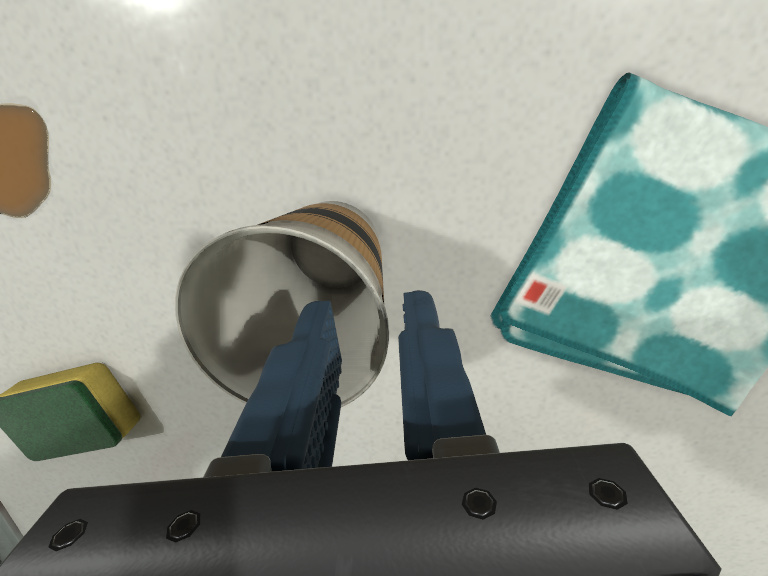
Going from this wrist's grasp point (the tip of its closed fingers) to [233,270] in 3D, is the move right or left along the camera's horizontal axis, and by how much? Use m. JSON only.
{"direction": "left", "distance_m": 0.070}

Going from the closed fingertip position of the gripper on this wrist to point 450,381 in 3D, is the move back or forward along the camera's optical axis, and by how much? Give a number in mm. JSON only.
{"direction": "back", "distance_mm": 58}

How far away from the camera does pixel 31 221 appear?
10.93 inches

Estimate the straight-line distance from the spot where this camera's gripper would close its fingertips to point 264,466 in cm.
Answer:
8.0

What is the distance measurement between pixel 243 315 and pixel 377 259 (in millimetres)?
76

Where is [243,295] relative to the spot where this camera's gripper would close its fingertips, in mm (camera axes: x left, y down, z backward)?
(70, -11, -56)

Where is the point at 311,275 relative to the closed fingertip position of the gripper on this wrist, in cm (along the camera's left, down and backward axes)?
(4.5, -2.4, -11.7)

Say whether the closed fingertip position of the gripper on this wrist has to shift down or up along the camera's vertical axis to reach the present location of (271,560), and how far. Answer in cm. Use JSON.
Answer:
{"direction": "down", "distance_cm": 2.0}

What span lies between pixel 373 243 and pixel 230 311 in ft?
0.266

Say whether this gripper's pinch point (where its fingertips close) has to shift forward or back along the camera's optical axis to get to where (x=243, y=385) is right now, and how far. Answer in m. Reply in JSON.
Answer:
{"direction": "forward", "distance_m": 0.031}

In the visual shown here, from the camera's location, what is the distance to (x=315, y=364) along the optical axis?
0.110m

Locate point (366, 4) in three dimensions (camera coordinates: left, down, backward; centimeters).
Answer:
(0.9, -14.9, -20.7)

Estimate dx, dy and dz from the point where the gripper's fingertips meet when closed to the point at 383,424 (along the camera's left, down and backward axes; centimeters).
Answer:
(-0.4, 9.8, -17.4)

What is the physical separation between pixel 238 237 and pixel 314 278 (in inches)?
4.73

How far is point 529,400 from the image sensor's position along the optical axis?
30.3 centimetres

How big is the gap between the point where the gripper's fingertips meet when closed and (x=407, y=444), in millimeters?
74

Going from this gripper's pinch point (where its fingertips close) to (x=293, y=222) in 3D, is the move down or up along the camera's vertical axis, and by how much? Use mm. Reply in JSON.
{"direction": "up", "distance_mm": 43}

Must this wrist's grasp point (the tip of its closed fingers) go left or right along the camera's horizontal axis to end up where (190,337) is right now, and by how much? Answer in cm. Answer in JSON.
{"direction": "left", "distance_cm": 8.0}

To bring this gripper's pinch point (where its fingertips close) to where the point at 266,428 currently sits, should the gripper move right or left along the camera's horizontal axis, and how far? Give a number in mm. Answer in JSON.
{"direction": "left", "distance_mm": 21}

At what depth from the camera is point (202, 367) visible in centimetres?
17.6
